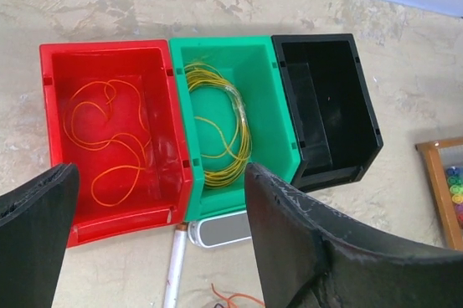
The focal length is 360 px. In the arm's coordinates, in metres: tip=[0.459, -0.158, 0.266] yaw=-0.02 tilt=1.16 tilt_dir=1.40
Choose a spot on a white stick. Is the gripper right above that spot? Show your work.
White stick: at (182, 228)
Where the gripper would land: (92, 201)
Gap right in the picture ≈ 0.096 m
Gap up in the picture ≈ -0.026 m
Picture right, in the arm's axes = (cos(yaw), sin(yaw)) = (cos(-0.02), sin(-0.02)) = (1.000, -0.020)
Picture up, in the arm's axes = (-sin(yaw), cos(yaw)) = (0.020, 1.000)
Move = gap right × picture right + gap up × picture up = 0.096 × (1.000, -0.020) + (-0.026) × (0.020, 1.000) = (0.095, -0.028) m
Target = tip + move = (0.459, -0.158) + (0.095, -0.028) = (0.554, -0.186) m
Length of the move = √(0.095² + (-0.028)²) = 0.099 m
Lined up (within 0.02 m)? 0.099 ≥ 0.02, so no
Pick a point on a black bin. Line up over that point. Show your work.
Black bin: at (336, 130)
Where the gripper would land: (92, 201)
Gap right in the picture ≈ 0.303 m
Gap up in the picture ≈ 0.096 m
Picture right, in the arm's axes = (cos(yaw), sin(yaw)) = (cos(-0.02), sin(-0.02)) = (1.000, -0.020)
Picture up, in the arm's axes = (-sin(yaw), cos(yaw)) = (0.020, 1.000)
Move = gap right × picture right + gap up × picture up = 0.303 × (1.000, -0.020) + 0.096 × (0.020, 1.000) = (0.305, 0.090) m
Target = tip + move = (0.459, -0.158) + (0.305, 0.090) = (0.764, -0.068) m
Length of the move = √(0.305² + 0.090²) = 0.318 m
Lined up before moving (within 0.02 m)? 0.318 ≥ 0.02, so no
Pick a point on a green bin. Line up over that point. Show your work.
Green bin: at (240, 56)
Where the gripper would land: (92, 201)
Gap right in the picture ≈ 0.149 m
Gap up in the picture ≈ 0.164 m
Picture right, in the arm's axes = (cos(yaw), sin(yaw)) = (cos(-0.02), sin(-0.02)) = (1.000, -0.020)
Picture up, in the arm's axes = (-sin(yaw), cos(yaw)) = (0.020, 1.000)
Move = gap right × picture right + gap up × picture up = 0.149 × (1.000, -0.020) + 0.164 × (0.020, 1.000) = (0.152, 0.161) m
Target = tip + move = (0.459, -0.158) + (0.152, 0.161) = (0.611, 0.003) m
Length of the move = √(0.152² + 0.161²) = 0.221 m
Lined up before moving (within 0.02 m)? 0.221 ≥ 0.02, so no
